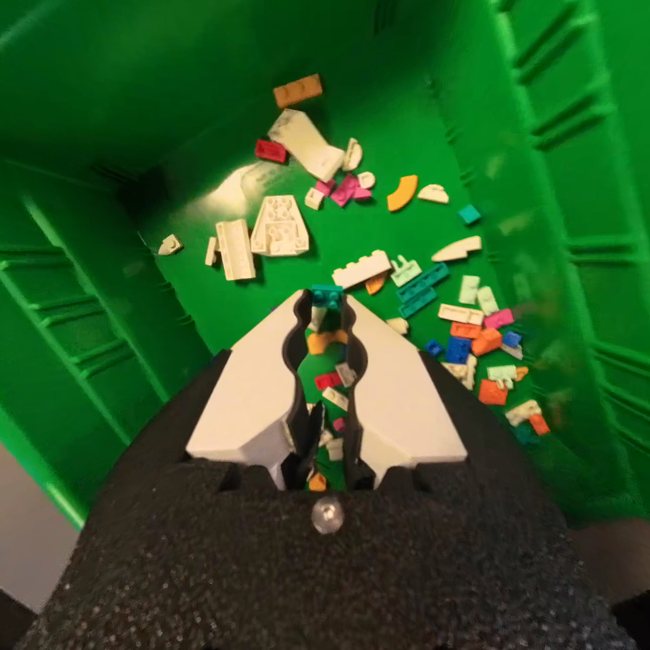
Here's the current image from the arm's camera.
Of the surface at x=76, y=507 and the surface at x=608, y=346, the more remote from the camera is the surface at x=608, y=346.
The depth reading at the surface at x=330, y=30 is 0.125 m.
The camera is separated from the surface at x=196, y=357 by 0.168 m.
